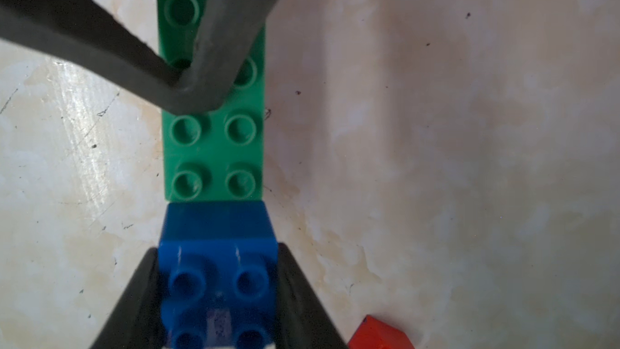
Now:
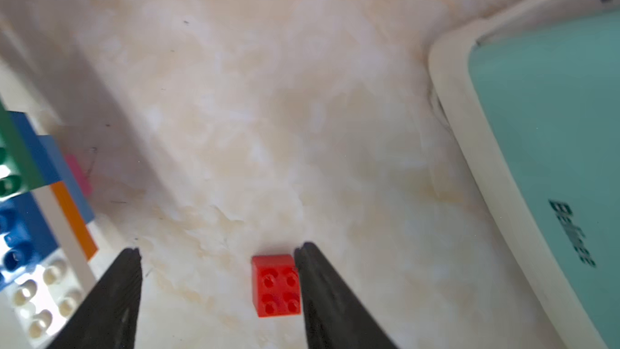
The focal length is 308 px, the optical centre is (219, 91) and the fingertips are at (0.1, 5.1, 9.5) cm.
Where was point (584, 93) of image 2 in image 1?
out of view
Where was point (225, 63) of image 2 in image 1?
[479, 99]
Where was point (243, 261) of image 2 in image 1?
[357, 313]
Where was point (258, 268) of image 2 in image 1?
[382, 344]
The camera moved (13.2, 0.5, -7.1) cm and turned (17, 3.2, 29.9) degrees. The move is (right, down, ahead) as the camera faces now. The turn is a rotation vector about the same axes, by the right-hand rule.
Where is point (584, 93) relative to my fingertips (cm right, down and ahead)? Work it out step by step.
Same point in image 1: out of view, so can't triangulate
Estimated depth ~ 17.7 cm
Right of the camera ~ 21.1 cm
Down from the camera ~ 0.2 cm
Offset = (right, down, depth) - fingertips = (21.1, 0.2, 17.7) - (0.1, 5.1, 9.5) = (21.0, -4.9, 8.2) cm
Would closing now pinch that exact spot? no
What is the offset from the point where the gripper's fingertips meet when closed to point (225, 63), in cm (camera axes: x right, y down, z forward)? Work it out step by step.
Same point in image 1: (479, 99)
Lens distortion: small
Corrected for the turn = (479, 99) rotated by (-17, -3.2, -29.9) degrees = (443, 64)
Parallax in x = 443 - 225 = 218 px
Pixels from centre = 443 - 219 = 224 px
Depth = (focal length * move right - pixels from centre * move ahead) / parallax = (308 * 13.2 - 224 * (-7.1)) / 218 = (4065.6 - (-1590.4)) / 218 = 5656 / 218 = 25.9 cm
Right of the camera ~ 0.5 cm
Down from the camera ~ -2.2 cm
Offset = (right, down, depth) - fingertips = (0.5, -2.2, 25.9) - (0.1, 5.1, 9.5) = (0.4, -7.3, 16.4) cm
Would closing now pinch that exact spot? no
